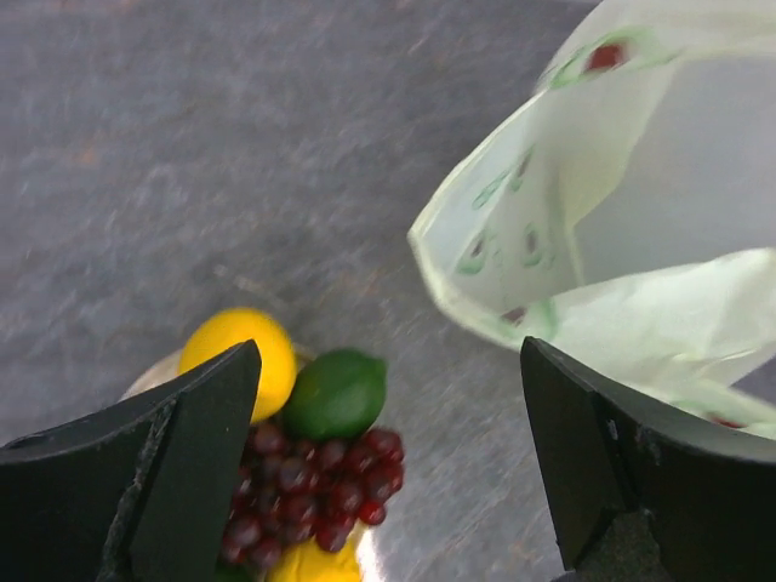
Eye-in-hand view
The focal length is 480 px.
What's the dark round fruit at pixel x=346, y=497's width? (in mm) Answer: approximately 22mm
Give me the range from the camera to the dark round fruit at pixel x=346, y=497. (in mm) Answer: approximately 301mm
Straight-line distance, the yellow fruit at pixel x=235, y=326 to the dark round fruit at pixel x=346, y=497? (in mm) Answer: approximately 133mm
